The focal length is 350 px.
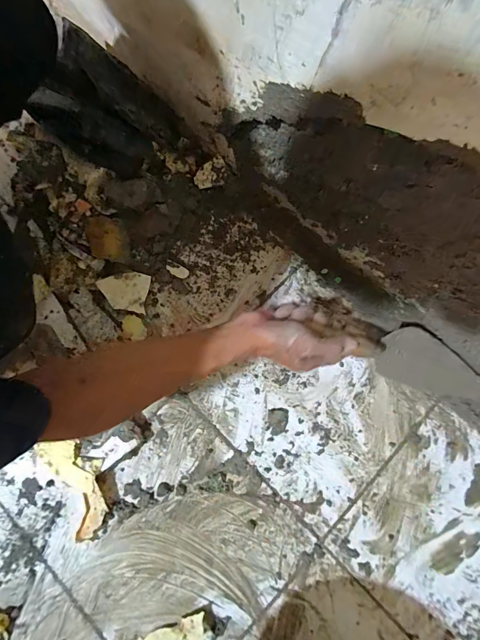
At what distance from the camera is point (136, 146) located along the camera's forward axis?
545mm

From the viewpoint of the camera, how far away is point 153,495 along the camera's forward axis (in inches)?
20.67

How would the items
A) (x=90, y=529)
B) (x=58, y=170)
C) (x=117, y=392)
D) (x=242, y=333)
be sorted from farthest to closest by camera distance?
(x=58, y=170) → (x=90, y=529) → (x=242, y=333) → (x=117, y=392)

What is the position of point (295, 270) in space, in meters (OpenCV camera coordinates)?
(0.092, -0.086, 0.607)

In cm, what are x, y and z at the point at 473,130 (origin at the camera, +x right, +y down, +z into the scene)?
(17.2, -14.2, 26.8)

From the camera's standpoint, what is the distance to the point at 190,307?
1.911 ft

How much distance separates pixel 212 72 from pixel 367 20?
22.9cm

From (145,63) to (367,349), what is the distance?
56.2 centimetres

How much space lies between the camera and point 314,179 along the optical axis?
471 mm

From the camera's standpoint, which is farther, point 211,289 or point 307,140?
point 211,289

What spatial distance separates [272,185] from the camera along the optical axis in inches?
22.39

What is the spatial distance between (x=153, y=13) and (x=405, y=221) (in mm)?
405

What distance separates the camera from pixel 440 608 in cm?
52.4

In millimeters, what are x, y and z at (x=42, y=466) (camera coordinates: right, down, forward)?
(-298, 218, 517)

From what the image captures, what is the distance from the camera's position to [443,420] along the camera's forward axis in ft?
1.88

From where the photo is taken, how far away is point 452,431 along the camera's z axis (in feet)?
1.88

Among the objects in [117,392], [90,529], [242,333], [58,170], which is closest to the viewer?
[117,392]

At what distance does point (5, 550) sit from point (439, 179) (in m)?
0.72

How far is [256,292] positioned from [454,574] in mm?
493

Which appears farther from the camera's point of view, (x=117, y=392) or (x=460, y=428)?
(x=460, y=428)

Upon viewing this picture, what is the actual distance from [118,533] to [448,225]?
0.58 m

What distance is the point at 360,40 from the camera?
27.3cm

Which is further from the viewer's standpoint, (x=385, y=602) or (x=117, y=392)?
(x=385, y=602)
